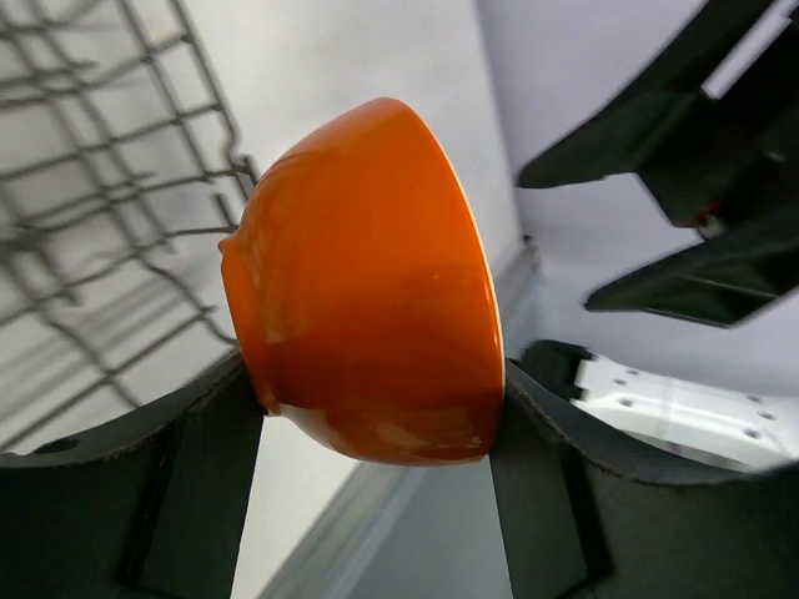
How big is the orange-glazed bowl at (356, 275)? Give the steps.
Physical size ~ 8.8 cm
Opposite edges: (319, 129), (403, 463)
Apparent size = sqrt((403 - 319)**2 + (463 - 129)**2) = 344 px
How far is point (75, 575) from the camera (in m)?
0.062
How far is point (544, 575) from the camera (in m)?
0.087
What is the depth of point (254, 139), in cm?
34.7
